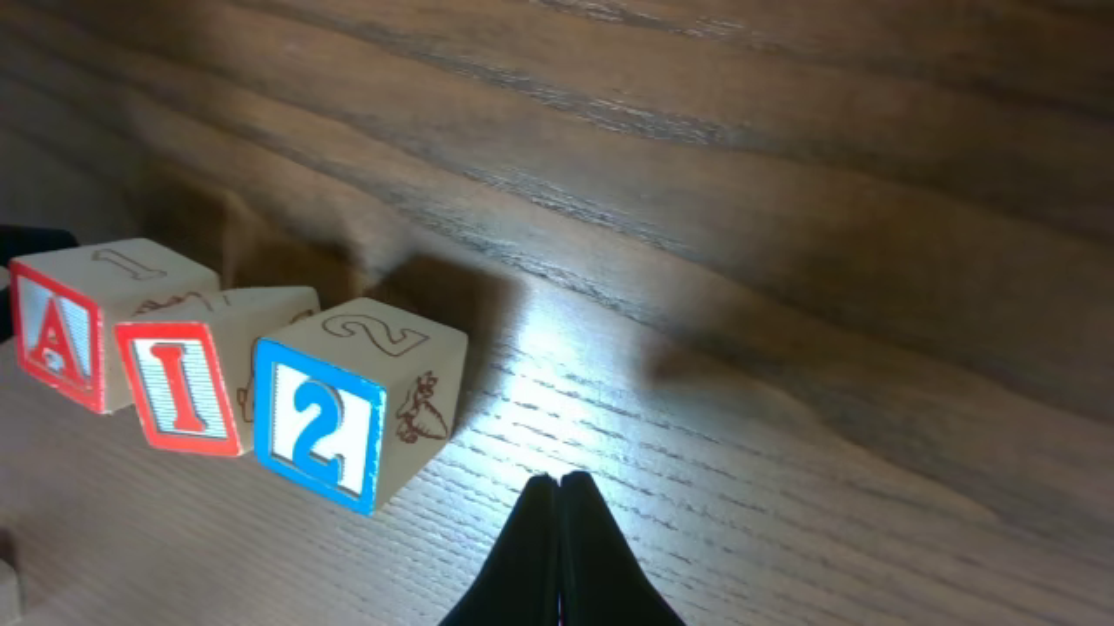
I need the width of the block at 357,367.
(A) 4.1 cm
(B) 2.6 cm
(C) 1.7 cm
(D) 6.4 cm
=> A
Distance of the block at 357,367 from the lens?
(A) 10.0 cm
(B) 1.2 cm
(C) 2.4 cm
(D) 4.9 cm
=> A
